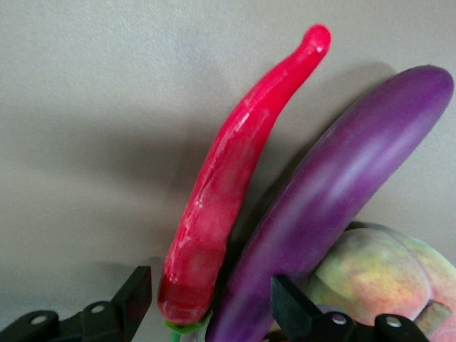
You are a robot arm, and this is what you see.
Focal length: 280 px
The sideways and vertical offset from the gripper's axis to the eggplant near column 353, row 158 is 65 mm to the right and 73 mm up.
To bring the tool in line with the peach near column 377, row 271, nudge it right.
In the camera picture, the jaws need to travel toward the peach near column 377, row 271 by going up.
